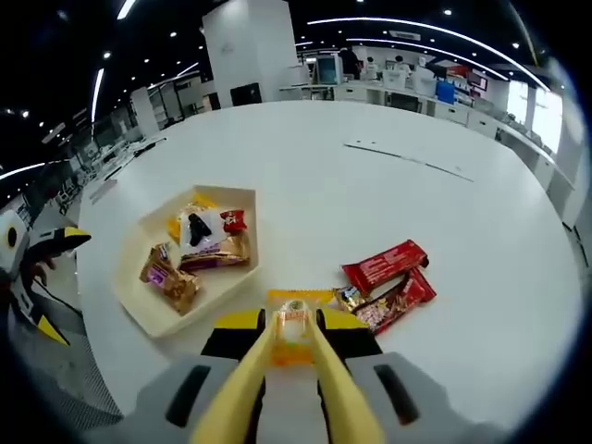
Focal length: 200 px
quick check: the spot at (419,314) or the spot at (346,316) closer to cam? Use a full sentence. Out of the spot at (419,314) and the spot at (346,316), closest to the camera is the spot at (346,316).
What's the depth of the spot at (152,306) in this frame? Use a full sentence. The z-distance from the camera to the spot at (152,306) is 159 millimeters.
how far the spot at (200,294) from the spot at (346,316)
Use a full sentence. The vector from the spot at (200,294) to the spot at (346,316) has a length of 142 millimeters.
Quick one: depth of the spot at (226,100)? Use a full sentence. Along the camera's viewing axis, the spot at (226,100) is 2616 millimeters out.
